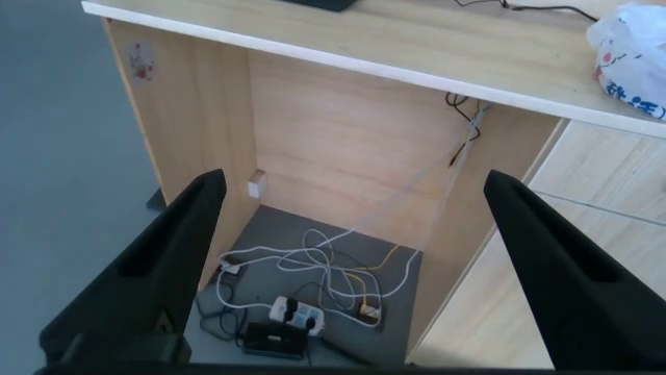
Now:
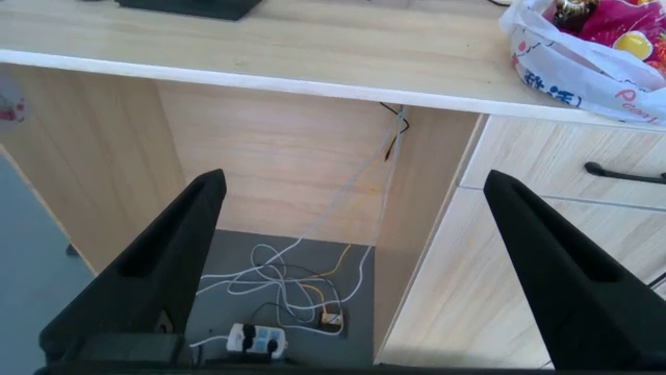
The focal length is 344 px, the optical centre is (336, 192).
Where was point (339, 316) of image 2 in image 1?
[378, 310]
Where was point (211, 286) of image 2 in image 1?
[263, 259]
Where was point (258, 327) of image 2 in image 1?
[300, 304]
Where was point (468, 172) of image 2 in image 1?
[537, 177]
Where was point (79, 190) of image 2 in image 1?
[177, 146]
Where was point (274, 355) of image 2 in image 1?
[311, 332]
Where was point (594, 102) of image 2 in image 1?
out of view
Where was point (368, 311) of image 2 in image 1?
[407, 312]
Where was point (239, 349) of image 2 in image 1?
[281, 319]
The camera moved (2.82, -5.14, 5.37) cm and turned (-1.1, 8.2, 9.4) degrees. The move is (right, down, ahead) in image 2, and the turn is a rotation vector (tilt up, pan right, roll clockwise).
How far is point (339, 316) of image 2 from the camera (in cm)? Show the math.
Same point in image 1: (378, 310)
Lens distortion: small
With the camera's turn undone = (378, 310) rotated by (1.1, -8.2, -9.4) degrees = (346, 297)
Disparity in y = 297 - 316 = -19 px
Pixels from centre = 297 - 192 = 105 px
Depth = (focal length × move down - pixels from centre × move ahead) / disparity = (344 × (-5.14) - 105 × 5.37) / (-19) = (-1768.16 - 563.85) / (-19) = -2332.01 / (-19) = 122.7 cm
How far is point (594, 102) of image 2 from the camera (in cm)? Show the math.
Same point in image 1: out of view, so can't triangulate
Depth ≈ 41.7 cm
